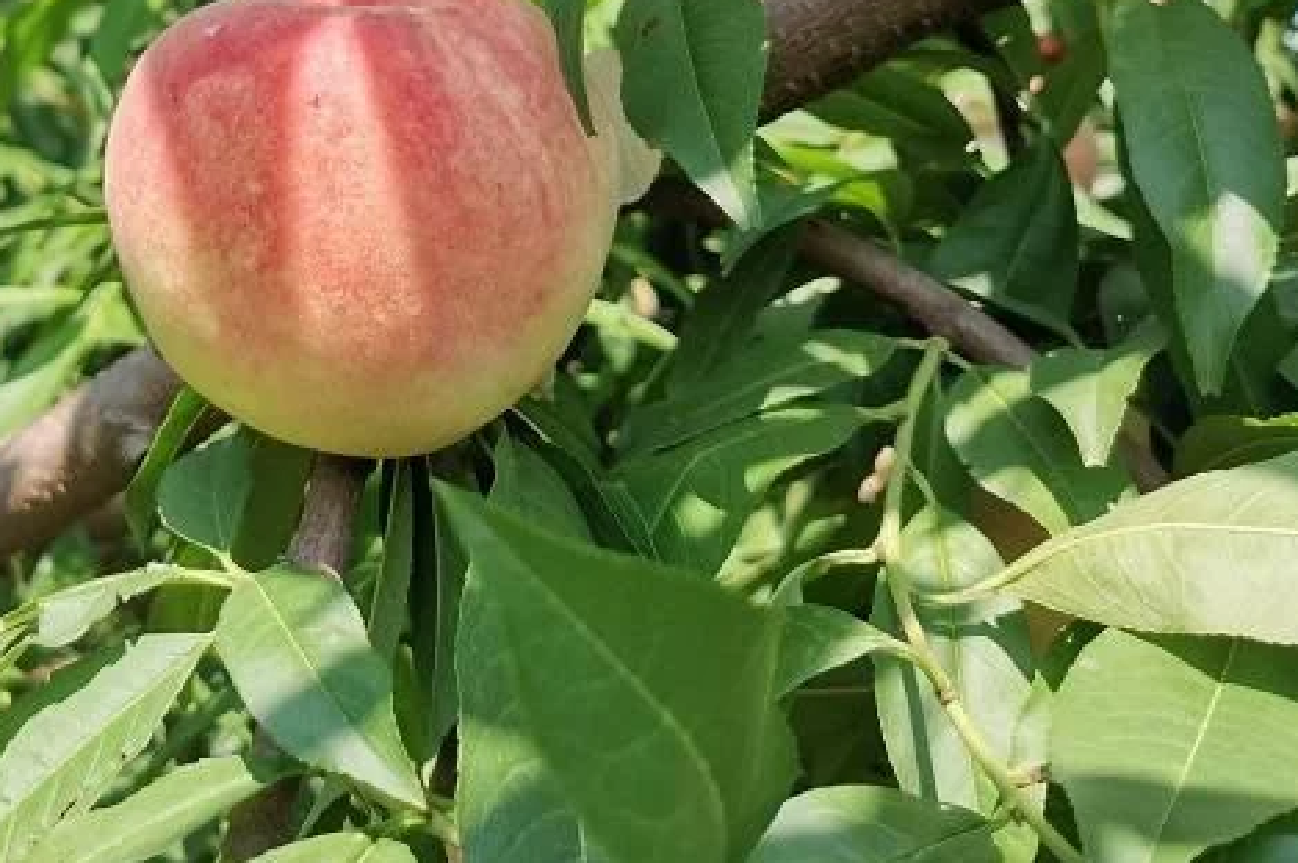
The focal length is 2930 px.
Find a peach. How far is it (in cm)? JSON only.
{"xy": [361, 203], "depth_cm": 42.8}
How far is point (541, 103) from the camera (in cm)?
44.0
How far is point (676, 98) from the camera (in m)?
0.417
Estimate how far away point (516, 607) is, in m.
0.308
